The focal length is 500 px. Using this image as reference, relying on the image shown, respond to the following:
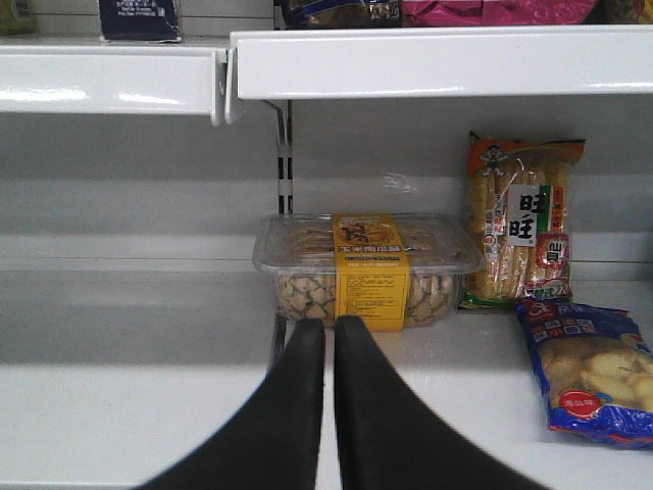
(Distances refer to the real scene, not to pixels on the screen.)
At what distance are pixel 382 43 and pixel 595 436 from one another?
0.34 m

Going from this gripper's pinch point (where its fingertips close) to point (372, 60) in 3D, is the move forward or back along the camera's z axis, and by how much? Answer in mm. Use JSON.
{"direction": "forward", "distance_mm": 121}

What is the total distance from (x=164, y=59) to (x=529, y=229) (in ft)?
1.50

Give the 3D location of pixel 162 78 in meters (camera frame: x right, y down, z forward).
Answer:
(-0.082, -0.074, 0.253)

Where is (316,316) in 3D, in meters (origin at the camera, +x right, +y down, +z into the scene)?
(-0.011, 0.097, 0.545)

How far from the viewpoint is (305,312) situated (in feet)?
1.78

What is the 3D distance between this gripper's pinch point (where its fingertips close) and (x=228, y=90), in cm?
16.7

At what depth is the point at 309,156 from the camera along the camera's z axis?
0.62 meters

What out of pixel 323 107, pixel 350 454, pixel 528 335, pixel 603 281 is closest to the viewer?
pixel 350 454

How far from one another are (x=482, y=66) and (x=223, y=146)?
428 millimetres

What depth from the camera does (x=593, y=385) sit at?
41.7 centimetres

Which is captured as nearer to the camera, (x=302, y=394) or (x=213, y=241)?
(x=302, y=394)

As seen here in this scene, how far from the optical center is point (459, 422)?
16.81 inches

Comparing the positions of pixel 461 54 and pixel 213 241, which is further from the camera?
pixel 213 241

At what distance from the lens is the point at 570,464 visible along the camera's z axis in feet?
1.27

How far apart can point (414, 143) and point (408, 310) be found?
20.8cm

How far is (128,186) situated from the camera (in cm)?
63.7

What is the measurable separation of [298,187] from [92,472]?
1.226ft

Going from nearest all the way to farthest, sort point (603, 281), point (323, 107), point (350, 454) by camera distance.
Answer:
point (350, 454) < point (323, 107) < point (603, 281)

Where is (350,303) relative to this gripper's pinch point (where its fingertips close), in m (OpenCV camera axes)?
(0.024, 0.049, 0.400)

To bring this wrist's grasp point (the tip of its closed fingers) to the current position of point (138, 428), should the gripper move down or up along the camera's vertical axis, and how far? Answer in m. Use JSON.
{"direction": "down", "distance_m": 0.137}

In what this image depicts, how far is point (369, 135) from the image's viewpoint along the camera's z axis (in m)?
0.61

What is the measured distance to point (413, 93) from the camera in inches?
9.54

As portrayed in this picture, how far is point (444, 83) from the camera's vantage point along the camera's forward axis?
241mm

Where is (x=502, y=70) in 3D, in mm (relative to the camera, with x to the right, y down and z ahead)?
(83, -74, 240)

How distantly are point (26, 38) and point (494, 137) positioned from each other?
51.7cm

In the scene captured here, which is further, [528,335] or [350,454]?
[528,335]
